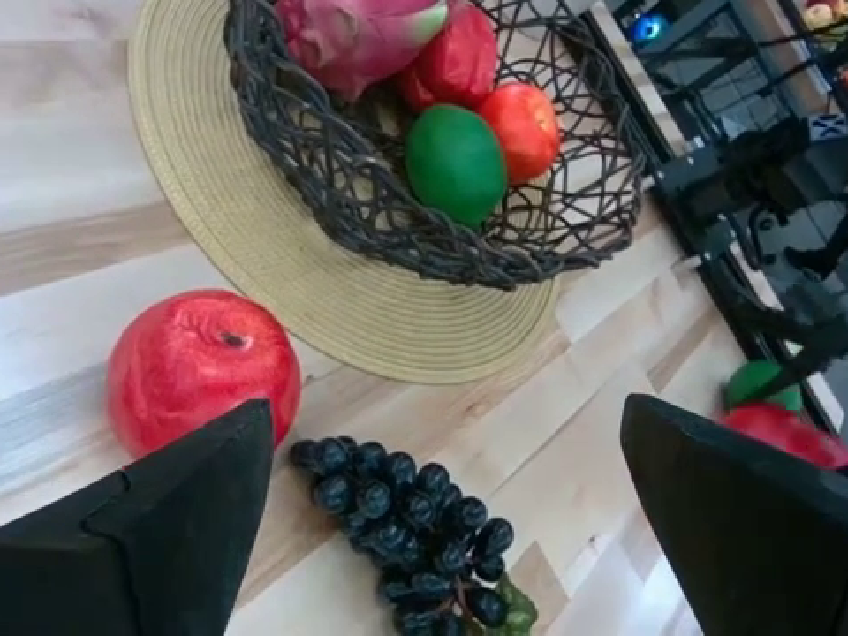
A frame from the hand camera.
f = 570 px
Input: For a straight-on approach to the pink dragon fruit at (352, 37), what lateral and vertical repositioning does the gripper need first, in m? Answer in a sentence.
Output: It needs 0.037 m left and 0.101 m up.
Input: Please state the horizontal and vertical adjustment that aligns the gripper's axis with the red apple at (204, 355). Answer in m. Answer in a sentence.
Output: Move 0.085 m left and 0.032 m down.
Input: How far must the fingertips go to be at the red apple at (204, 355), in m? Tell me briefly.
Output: Estimated at 0.140 m.
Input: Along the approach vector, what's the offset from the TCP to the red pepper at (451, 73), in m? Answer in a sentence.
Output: It's 0.344 m.
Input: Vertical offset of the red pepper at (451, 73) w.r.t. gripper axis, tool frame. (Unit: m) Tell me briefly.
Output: Around 0.085 m up, I think.
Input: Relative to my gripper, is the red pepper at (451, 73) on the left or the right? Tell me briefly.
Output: Should be right.
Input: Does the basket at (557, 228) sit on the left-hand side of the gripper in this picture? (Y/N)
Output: N
